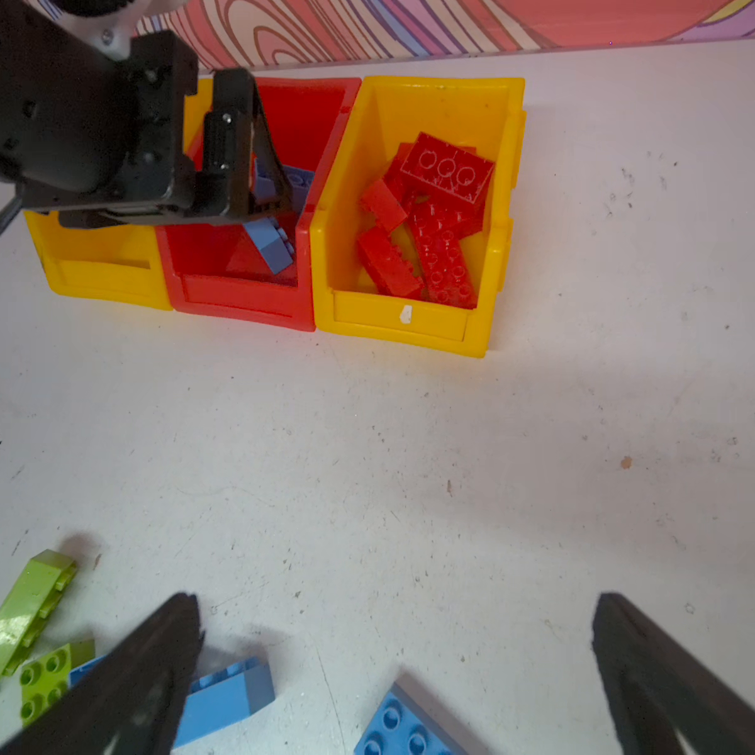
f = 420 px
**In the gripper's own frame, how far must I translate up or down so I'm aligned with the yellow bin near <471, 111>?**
4.3 inches up.

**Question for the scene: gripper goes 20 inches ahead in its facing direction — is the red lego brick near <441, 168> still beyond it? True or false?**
False.

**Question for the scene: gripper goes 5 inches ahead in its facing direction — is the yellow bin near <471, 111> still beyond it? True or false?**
True.

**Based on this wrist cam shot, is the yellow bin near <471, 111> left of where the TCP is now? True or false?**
False.

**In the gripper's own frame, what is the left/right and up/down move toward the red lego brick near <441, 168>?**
1.6 inches right and 2.9 inches up.

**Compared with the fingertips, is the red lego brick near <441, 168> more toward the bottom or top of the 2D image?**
Top.

